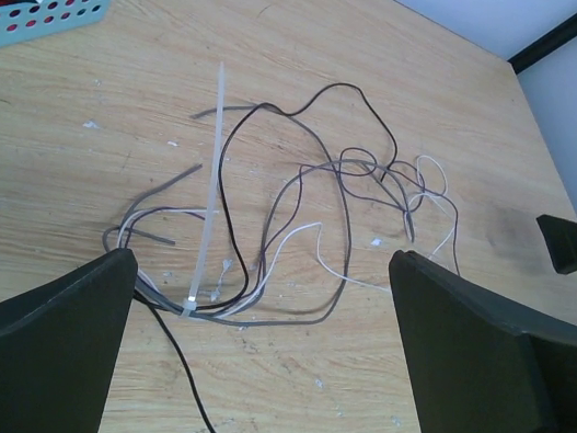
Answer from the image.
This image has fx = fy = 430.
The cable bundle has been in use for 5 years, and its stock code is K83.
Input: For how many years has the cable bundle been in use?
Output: 5 years
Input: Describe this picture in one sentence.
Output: A loose tangle of black, grey and white cables held by a pale zip tie lies on a wooden surface, with two dark gripper fingers in the foreground.
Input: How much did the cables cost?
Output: The photo doesn't show what the cables cost.
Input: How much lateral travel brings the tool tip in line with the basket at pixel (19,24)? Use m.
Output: About 0.167 meters to the left.
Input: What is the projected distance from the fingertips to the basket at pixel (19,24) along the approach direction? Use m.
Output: I'd say 0.217 meters.
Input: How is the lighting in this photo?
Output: Fairly bright and even
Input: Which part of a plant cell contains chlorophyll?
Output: The chloroplast
